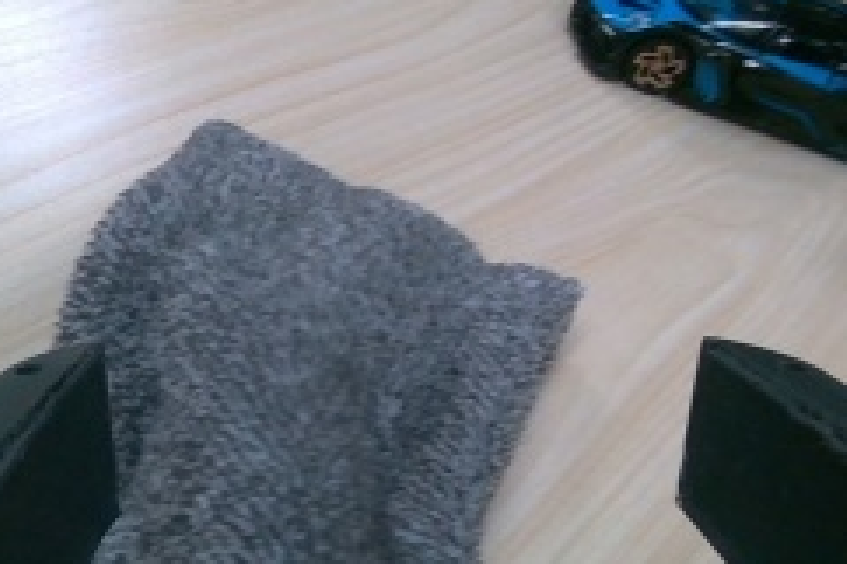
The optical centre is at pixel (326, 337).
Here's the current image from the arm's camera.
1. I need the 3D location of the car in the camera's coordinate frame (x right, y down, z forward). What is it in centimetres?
(16.9, -9.2, 25.9)
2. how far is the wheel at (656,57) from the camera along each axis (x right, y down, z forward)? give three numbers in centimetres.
(11.6, -9.8, 26.7)
